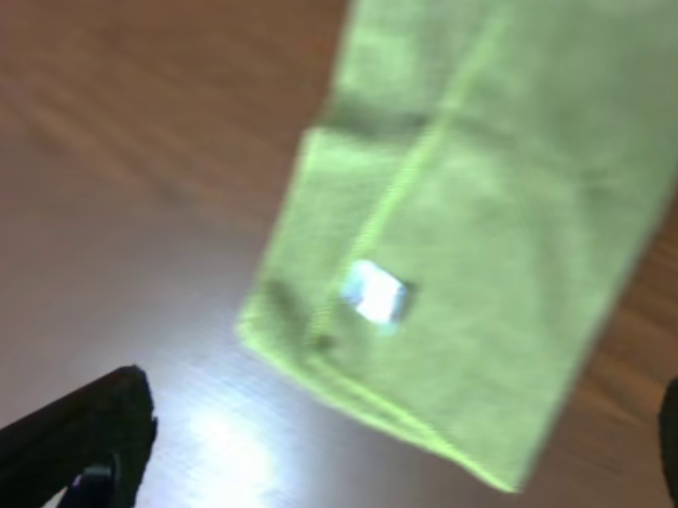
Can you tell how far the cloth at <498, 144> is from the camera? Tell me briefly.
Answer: Around 28.4cm.
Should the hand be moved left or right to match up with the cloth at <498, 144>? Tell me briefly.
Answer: Right!
